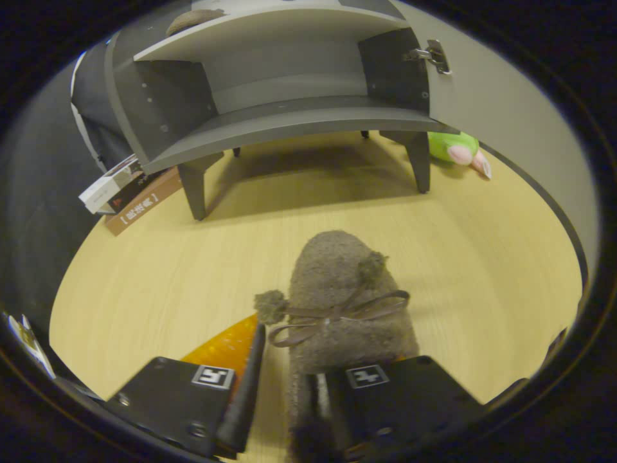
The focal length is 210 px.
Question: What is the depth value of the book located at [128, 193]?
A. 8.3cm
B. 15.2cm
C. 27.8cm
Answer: C

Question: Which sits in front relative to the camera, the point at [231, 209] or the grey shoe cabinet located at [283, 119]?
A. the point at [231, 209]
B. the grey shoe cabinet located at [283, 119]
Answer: B

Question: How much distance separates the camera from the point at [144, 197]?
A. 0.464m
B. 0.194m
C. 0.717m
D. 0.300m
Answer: D

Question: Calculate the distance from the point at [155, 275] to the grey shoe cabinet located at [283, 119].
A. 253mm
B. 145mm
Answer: A

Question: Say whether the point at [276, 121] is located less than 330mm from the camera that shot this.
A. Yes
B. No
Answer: A

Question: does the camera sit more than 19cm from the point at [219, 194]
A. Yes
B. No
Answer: A

